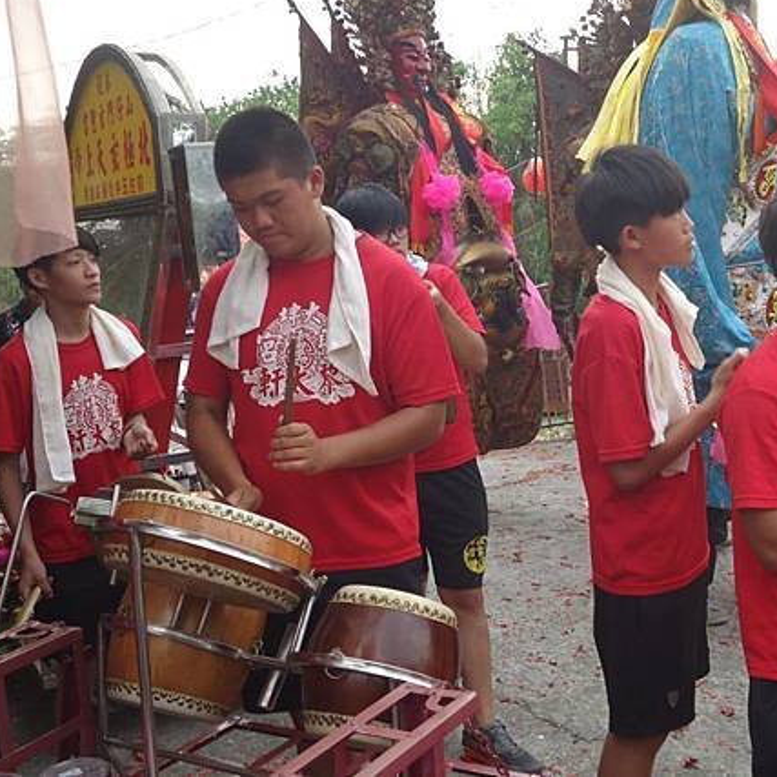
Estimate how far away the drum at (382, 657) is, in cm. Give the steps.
Edges: (302, 669), (459, 669)
Actual size ≈ 27.7 cm
Size in the image = 459 − 302 = 157 px
Focal length ≈ 1130 px
Distance from the camera = focal length × actual size ÷ size in the image = 1130 × 27.7 ÷ 157 = 199.4 cm
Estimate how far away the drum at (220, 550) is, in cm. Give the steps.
Edges: (113, 517), (311, 581)
Actual size ≈ 34.2 cm
Size in the image = √((311 − 113)² + (581 − 517)²) = 208 px
Distance from the camera = focal length × actual size ÷ size in the image = 1130 × 34.2 ÷ 208 = 185.8 cm
